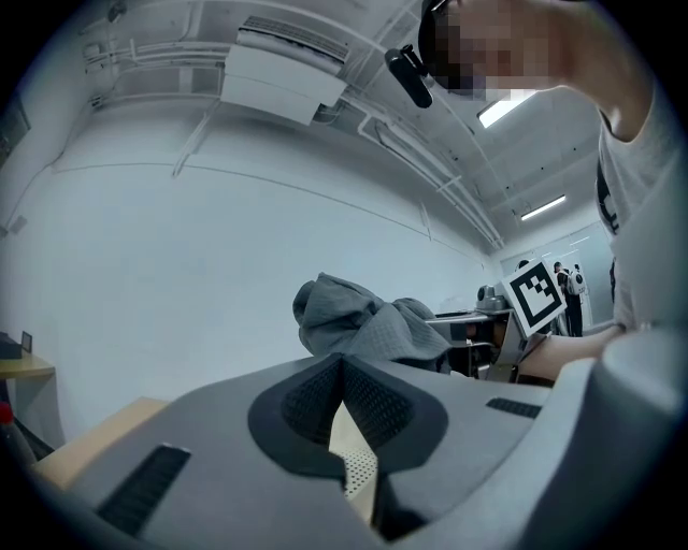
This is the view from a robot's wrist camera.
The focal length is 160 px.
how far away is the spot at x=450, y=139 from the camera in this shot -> 202.4cm.
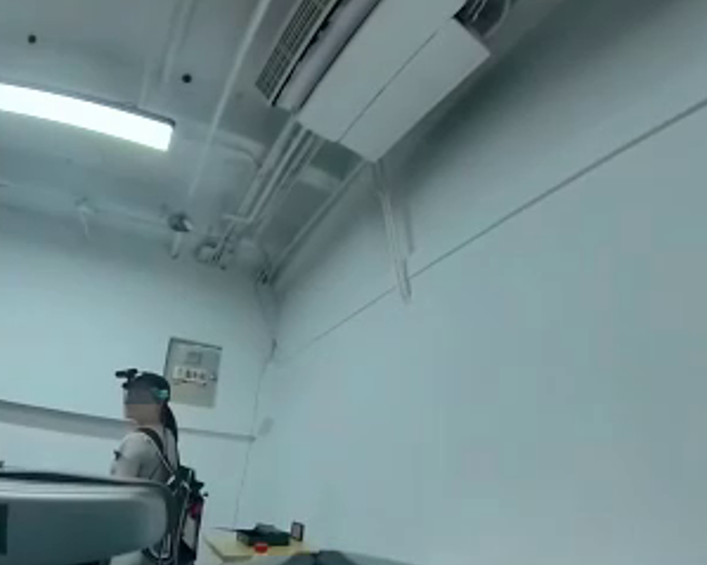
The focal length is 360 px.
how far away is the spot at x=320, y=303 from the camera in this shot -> 264.5cm.
